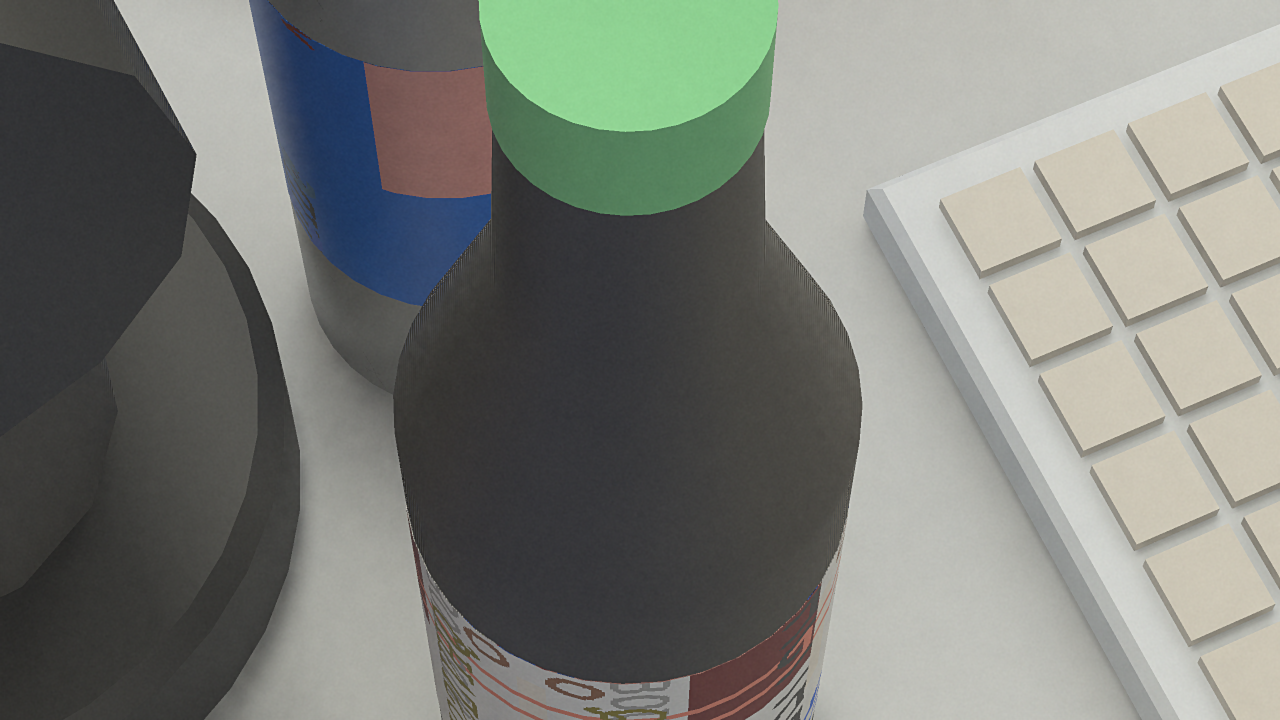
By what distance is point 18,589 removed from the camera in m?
0.483

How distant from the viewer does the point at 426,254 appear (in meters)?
0.483

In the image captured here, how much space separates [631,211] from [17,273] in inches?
3.86

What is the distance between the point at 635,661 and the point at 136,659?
0.123 metres

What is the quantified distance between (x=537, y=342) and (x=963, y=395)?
205mm

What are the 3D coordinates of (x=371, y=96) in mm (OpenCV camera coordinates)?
(-39, -39, 442)

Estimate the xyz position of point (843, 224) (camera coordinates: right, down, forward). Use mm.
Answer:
(37, -25, 553)

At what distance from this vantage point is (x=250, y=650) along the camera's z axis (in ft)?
1.673

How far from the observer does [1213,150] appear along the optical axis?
0.541 metres

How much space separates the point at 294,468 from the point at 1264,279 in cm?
17.4

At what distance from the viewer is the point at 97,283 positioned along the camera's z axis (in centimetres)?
38.2

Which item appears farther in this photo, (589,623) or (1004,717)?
(1004,717)

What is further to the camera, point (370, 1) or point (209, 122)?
point (209, 122)

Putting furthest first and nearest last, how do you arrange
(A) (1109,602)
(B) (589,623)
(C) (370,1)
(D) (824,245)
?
(D) (824,245), (A) (1109,602), (C) (370,1), (B) (589,623)

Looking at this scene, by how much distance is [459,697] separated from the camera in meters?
0.432

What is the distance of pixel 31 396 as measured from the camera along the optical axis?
39.8 cm

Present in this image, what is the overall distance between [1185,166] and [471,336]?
22.1cm

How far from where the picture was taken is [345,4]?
0.421 meters

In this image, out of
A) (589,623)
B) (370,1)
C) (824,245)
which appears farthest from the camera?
(824,245)

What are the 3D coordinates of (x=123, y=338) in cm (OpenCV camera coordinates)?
(-8.6, -0.4, 50.3)

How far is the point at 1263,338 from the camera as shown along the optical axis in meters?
0.524

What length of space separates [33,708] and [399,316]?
0.292 ft
